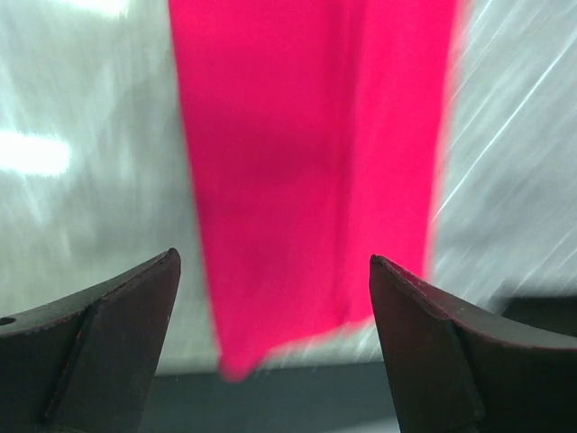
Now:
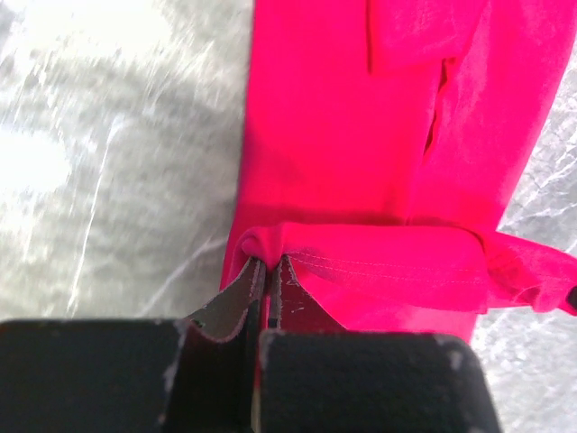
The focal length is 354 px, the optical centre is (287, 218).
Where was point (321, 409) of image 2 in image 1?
on the gripper
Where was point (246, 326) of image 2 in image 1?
on the gripper
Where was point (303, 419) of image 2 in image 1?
on the gripper
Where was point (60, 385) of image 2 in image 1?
on the gripper
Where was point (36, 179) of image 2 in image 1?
out of view
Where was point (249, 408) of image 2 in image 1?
on the gripper
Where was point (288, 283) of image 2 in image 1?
on the gripper
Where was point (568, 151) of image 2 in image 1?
out of view
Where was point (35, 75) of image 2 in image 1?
out of view
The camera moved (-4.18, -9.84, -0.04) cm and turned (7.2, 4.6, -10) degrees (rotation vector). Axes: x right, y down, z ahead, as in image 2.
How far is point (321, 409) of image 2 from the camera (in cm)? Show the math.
Same point in image 1: it moves with the camera, so can't triangulate
Depth: about 2.9 cm
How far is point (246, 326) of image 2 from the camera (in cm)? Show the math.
Same point in image 1: it moves with the camera, so can't triangulate
Depth: about 7.6 cm
